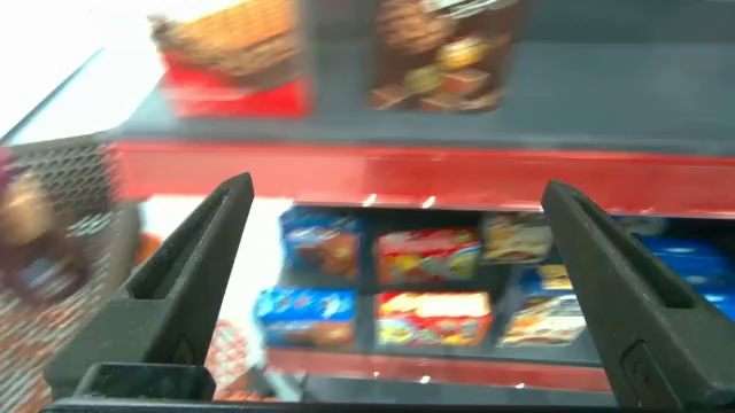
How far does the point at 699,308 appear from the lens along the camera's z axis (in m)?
0.078

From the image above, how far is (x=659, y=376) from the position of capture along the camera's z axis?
74 millimetres

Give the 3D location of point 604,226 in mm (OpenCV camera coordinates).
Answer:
(66, 4, 103)

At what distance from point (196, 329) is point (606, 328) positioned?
0.100m

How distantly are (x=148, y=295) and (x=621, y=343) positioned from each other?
0.108m

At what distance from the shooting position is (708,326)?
0.074 m

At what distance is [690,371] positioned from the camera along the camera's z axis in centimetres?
6.7

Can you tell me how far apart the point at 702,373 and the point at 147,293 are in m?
0.109

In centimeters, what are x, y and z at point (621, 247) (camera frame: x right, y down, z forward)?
(6.6, 0.9, 9.6)

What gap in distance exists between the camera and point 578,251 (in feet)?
0.348

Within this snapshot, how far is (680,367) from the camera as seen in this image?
69mm

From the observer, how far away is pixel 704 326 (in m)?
0.074

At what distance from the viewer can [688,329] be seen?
7.3 cm

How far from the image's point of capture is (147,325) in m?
0.072

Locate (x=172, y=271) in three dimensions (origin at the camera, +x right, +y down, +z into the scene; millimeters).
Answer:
(-46, 14, 88)
